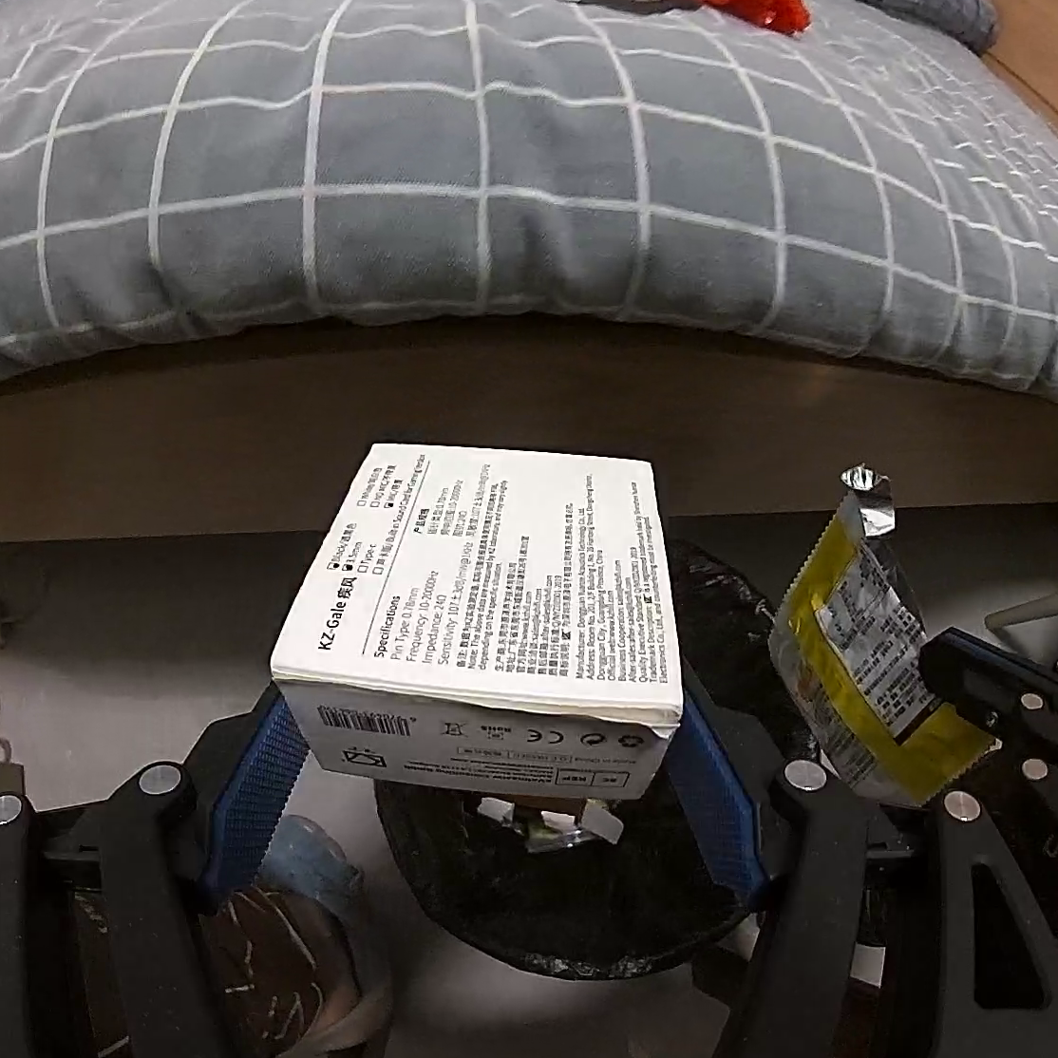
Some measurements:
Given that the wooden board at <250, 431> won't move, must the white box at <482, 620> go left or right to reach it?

Left

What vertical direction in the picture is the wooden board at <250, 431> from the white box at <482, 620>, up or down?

Up

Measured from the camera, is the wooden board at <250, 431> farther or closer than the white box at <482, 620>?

Farther

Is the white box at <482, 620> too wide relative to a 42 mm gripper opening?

Yep

